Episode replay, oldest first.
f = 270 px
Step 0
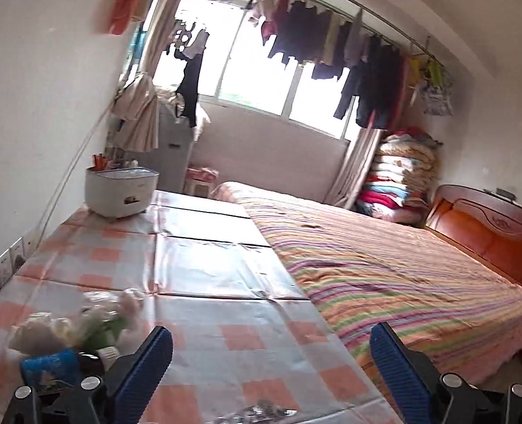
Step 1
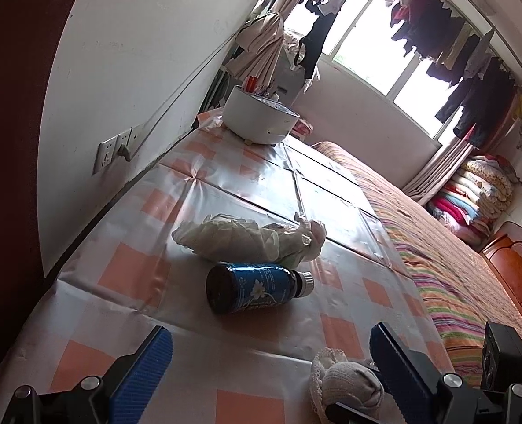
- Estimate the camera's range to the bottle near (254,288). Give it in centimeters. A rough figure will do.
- About 22 centimetres from the camera.
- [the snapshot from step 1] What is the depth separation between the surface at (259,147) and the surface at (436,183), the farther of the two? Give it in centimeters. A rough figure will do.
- 187 centimetres behind.
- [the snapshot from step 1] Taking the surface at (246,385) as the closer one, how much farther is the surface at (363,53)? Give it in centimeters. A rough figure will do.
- Something like 210 centimetres.
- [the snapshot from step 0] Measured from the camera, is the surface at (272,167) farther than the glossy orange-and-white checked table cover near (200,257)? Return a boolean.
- true
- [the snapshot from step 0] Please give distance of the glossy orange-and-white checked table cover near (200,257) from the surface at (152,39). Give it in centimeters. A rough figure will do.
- They're about 157 centimetres apart.
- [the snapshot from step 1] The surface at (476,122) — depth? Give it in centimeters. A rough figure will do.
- Somewhere near 194 centimetres.
